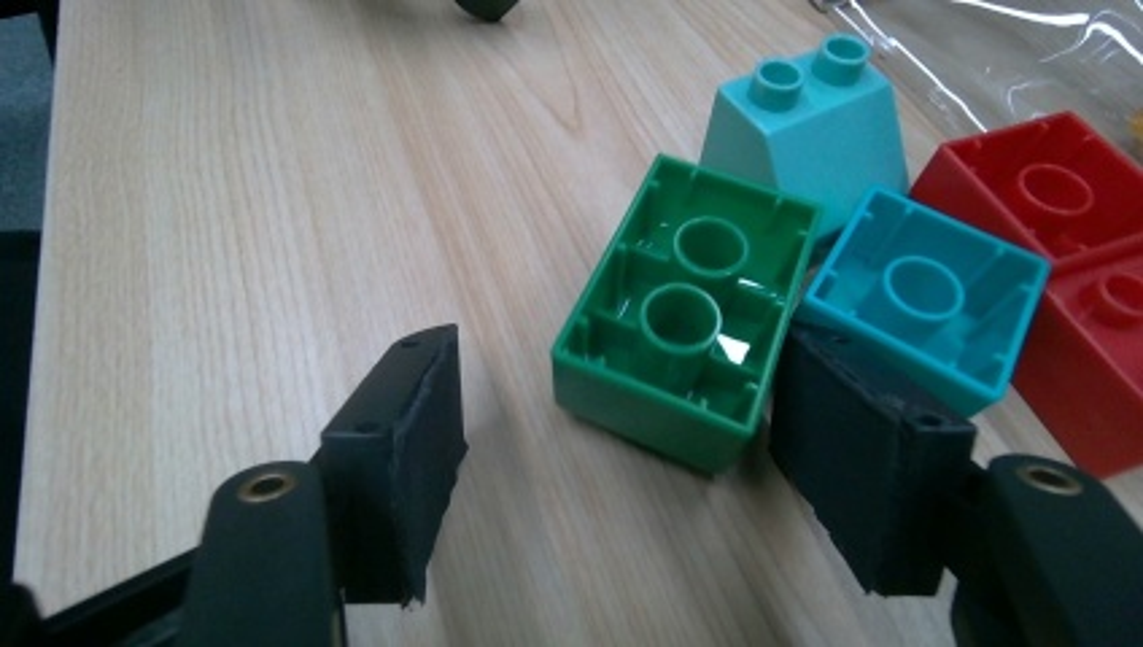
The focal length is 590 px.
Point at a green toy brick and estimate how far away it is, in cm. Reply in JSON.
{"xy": [696, 314], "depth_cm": 8.6}
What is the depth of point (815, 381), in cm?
7.8
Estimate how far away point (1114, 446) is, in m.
0.097
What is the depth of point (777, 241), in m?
0.107
